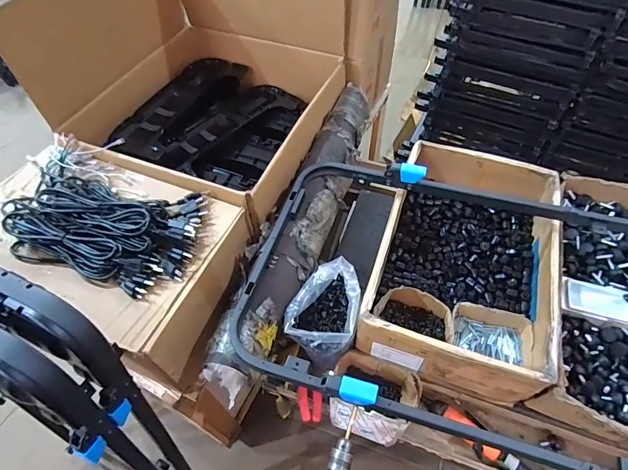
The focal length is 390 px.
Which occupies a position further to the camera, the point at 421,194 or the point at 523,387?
the point at 421,194

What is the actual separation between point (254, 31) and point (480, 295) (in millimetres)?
958

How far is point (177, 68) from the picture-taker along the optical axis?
1183mm

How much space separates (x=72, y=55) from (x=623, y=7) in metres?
1.529

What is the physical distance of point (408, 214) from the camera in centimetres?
102.6

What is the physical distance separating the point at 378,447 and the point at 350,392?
2.958 feet

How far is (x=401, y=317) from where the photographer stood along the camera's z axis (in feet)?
2.873

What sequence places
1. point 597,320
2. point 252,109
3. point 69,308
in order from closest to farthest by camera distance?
1. point 69,308
2. point 597,320
3. point 252,109

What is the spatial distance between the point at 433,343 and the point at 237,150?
0.748m

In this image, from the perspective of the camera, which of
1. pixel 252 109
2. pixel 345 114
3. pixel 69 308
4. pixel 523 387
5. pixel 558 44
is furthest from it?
pixel 558 44

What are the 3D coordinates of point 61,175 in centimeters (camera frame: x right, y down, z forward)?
(-55.2, -13.1, 84.9)

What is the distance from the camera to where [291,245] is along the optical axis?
807 mm

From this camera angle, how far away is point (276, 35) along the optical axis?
1.125 m

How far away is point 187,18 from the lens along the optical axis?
1.167m

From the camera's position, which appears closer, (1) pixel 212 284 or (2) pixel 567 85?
(1) pixel 212 284

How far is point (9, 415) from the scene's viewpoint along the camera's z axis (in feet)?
4.754

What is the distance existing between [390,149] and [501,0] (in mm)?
869

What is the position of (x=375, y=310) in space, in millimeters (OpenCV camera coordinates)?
(133, 165, 840)

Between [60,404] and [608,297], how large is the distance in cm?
104.1

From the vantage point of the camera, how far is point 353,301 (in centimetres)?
78.3

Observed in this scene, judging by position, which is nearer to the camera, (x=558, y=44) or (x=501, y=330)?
(x=501, y=330)

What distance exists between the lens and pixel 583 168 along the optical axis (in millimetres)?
2063

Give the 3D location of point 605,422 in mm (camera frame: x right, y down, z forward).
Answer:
(491, 316, 654)
